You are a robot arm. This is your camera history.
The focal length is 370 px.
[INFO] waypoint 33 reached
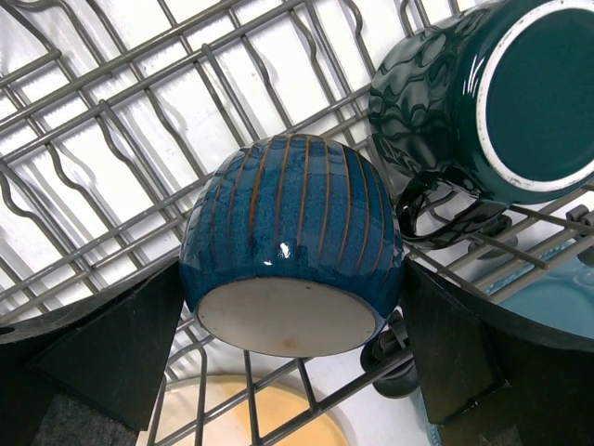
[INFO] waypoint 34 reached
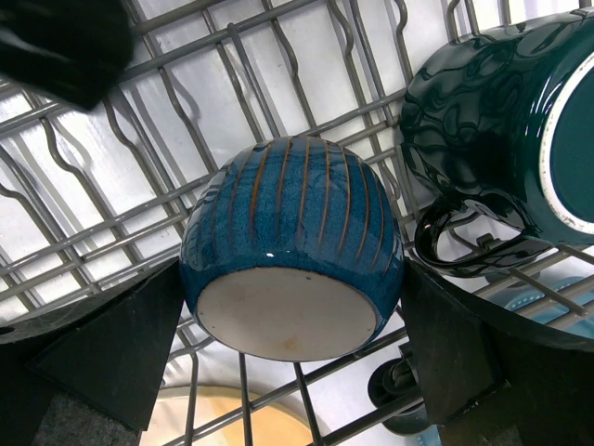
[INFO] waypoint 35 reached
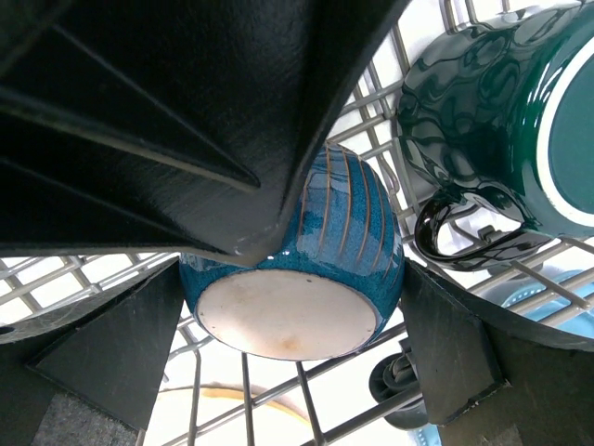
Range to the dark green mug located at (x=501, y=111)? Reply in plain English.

About 123 millimeters from the camera.

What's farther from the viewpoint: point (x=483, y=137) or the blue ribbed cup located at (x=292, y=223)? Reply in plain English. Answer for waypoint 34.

It would be point (x=483, y=137).

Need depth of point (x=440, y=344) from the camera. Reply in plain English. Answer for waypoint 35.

About 101 millimeters.

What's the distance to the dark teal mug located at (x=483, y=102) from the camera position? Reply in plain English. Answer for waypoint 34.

Roughly 138 millimeters from the viewpoint.

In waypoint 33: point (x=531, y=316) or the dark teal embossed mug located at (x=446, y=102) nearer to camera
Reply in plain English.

Going with the dark teal embossed mug located at (x=446, y=102).

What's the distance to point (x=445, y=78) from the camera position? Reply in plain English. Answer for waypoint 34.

Maybe 165 millimeters.

